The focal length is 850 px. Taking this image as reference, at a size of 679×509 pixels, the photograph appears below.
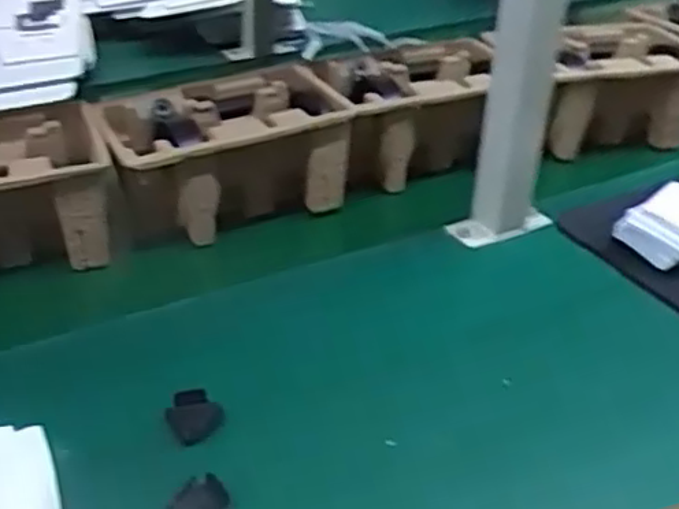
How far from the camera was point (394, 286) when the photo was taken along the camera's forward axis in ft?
2.41

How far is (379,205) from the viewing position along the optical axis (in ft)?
2.86

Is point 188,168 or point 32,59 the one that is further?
point 32,59

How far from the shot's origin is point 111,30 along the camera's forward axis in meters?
1.26

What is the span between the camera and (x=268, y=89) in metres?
0.85

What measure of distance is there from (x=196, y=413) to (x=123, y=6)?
86.2 cm

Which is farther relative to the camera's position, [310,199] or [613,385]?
[310,199]

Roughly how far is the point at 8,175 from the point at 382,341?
0.33 metres

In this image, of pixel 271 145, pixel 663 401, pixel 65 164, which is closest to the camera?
pixel 663 401

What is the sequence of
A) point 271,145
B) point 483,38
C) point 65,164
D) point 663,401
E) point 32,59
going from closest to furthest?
1. point 663,401
2. point 65,164
3. point 271,145
4. point 483,38
5. point 32,59

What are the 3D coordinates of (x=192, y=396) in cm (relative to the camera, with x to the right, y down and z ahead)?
(-10.4, 10.0, 59.9)

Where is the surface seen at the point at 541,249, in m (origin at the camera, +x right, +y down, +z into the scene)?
(0.185, -0.004, 0.794)

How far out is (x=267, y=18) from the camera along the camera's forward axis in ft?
4.12

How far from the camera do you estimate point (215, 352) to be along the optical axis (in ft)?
2.13

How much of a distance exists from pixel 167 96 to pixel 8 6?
522mm

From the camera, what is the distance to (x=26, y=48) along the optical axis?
1101mm

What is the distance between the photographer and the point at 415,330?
2.218ft

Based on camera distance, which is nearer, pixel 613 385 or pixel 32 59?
pixel 613 385

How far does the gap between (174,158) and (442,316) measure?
10.37 inches

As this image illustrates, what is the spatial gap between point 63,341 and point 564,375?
386 millimetres

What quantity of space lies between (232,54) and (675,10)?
58.8 centimetres

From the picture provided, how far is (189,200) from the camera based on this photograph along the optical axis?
767mm

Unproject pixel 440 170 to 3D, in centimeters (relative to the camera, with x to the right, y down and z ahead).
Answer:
(11.2, -9.4, 95.7)
